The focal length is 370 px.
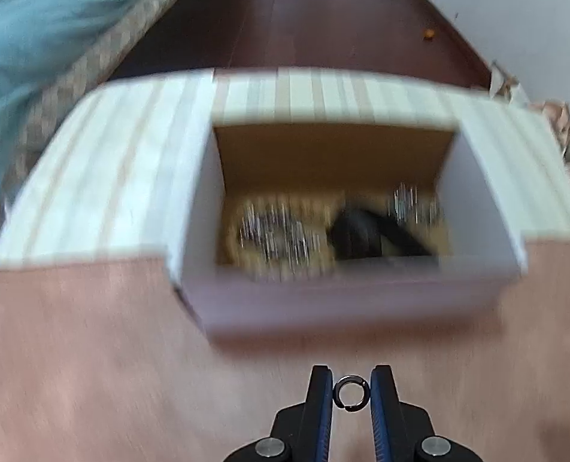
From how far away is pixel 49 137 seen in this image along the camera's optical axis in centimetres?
43.6

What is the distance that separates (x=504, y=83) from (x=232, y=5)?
1545mm

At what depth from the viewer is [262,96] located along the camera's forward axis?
0.37m

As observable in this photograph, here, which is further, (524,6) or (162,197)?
(524,6)

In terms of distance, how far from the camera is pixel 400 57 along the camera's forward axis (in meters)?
1.35

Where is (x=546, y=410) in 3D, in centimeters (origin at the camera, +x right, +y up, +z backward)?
(17.0, -11.6, -17.4)

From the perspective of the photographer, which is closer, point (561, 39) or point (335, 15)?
point (561, 39)

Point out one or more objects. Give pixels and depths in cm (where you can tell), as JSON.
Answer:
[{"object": "open white box", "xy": [346, 293], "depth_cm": 17.7}, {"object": "silver-grey ring", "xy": [351, 392]}, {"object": "pinkish table", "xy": [77, 413], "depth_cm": 18.9}]

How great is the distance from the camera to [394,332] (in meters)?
0.22

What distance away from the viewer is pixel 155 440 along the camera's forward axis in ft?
0.59

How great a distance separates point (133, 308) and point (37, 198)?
18.0 centimetres

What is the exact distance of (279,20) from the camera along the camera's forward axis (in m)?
1.57

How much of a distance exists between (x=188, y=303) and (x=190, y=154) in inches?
6.85

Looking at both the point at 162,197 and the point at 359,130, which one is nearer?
the point at 359,130

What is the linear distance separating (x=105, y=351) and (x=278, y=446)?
190 mm

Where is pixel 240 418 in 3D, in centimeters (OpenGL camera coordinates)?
(-2.9, -10.5, -18.8)

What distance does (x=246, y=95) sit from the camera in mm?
370

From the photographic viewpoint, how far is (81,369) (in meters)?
0.21
